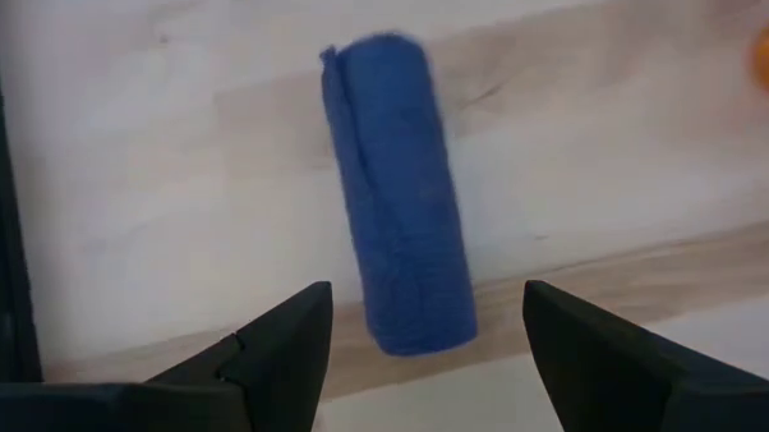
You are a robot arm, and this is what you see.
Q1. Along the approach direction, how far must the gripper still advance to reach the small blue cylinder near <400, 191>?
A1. 3.8 cm

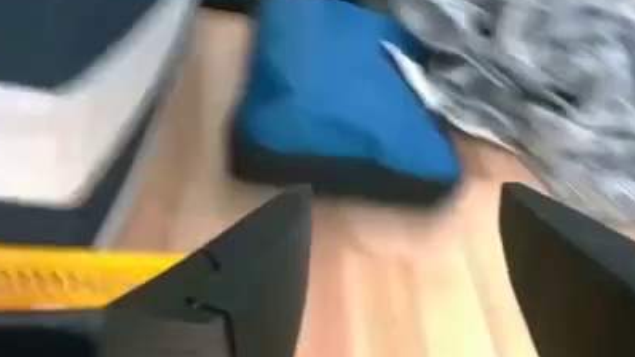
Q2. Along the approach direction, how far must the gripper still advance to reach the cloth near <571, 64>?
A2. 35.8 cm

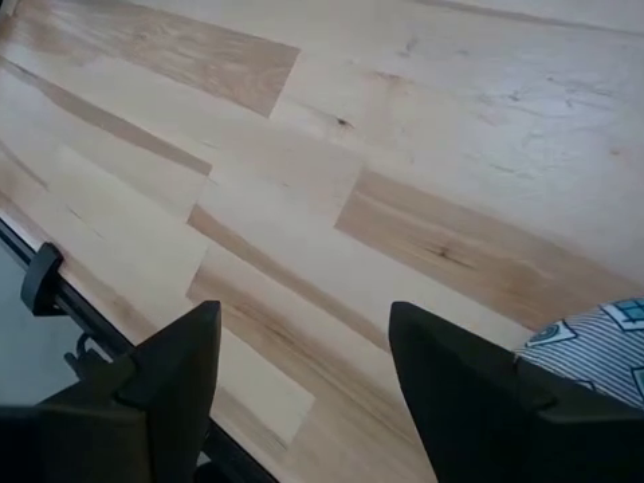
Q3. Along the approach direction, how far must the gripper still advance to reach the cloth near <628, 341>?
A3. 3.0 cm

